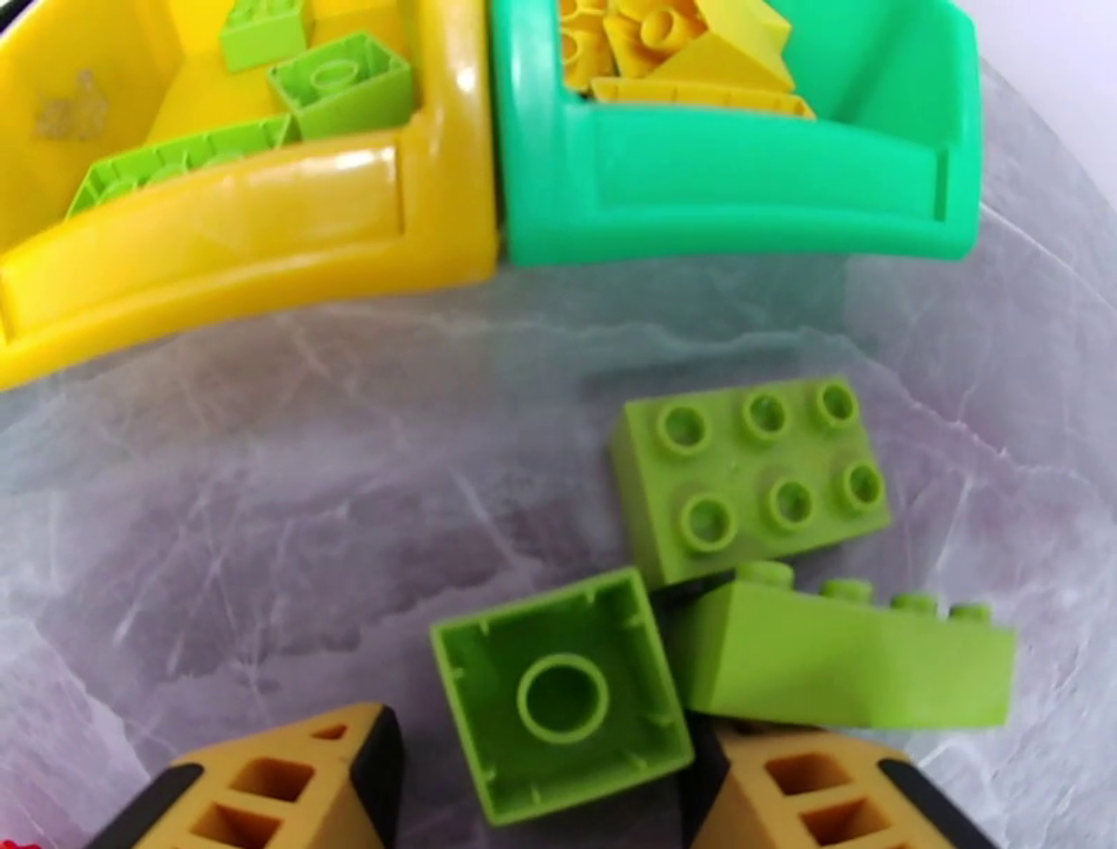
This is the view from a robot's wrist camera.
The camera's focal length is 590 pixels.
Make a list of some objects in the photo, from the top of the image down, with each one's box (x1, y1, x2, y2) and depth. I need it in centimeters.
- green toy brick: [219, 0, 314, 73]; 14.5 cm
- teal plastic bin: [491, 0, 983, 265]; 10.1 cm
- yellow plastic bin: [0, 0, 498, 388]; 8.9 cm
- yellow toy brick: [746, 0, 792, 52]; 13.7 cm
- yellow toy brick: [639, 6, 707, 57]; 12.2 cm
- yellow toy brick: [603, 15, 662, 78]; 12.8 cm
- yellow toy brick: [646, 24, 794, 92]; 11.5 cm
- yellow toy brick: [561, 28, 614, 92]; 13.9 cm
- green toy brick: [268, 32, 415, 140]; 12.4 cm
- yellow toy brick: [591, 78, 815, 120]; 12.2 cm
- green toy brick: [67, 116, 297, 218]; 10.8 cm
- green toy brick: [610, 377, 891, 589]; 9.4 cm
- green toy brick: [663, 563, 1016, 729]; 7.4 cm
- green toy brick: [431, 568, 693, 825]; 8.3 cm

